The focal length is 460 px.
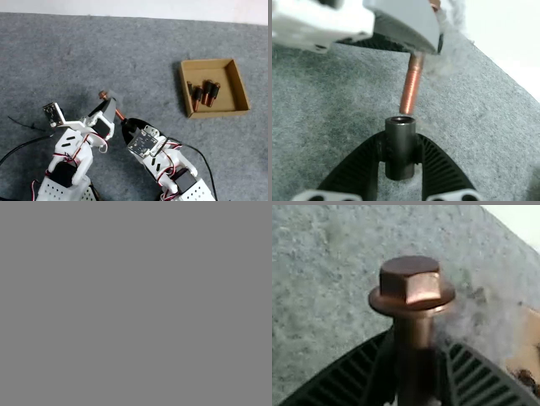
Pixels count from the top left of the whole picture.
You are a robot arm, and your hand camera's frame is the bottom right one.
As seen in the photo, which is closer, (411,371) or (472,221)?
(411,371)

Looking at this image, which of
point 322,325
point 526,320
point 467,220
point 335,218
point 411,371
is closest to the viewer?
point 411,371

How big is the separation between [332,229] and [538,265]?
0.40 m

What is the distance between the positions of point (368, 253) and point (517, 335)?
6.94 inches

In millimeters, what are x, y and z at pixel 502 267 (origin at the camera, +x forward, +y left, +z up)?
(561, -120, 47)

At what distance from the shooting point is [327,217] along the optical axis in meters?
0.34

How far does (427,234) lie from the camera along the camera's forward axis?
0.45m

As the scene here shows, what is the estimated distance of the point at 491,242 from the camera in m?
0.58

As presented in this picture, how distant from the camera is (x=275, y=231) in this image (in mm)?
291

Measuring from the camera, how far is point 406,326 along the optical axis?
0.370ft

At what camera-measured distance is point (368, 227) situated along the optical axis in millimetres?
375

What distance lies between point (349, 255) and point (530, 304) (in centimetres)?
30.6

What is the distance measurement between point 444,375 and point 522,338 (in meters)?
0.36

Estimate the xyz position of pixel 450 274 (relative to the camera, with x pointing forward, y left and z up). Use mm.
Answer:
(447, -43, 30)

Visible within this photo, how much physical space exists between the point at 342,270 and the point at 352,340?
0.182 ft

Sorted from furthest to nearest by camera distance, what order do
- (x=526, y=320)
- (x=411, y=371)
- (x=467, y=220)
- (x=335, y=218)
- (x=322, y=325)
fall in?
(x=467, y=220), (x=526, y=320), (x=335, y=218), (x=322, y=325), (x=411, y=371)

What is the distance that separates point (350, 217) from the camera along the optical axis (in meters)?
0.36

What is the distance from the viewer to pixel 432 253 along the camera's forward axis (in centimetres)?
44.1

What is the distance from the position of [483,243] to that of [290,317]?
13.36 inches

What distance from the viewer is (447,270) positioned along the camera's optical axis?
1.460ft

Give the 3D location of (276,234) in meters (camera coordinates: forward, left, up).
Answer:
(0.291, 0.082, 0.045)

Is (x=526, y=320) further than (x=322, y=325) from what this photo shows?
Yes

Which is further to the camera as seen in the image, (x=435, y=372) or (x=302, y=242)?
(x=302, y=242)
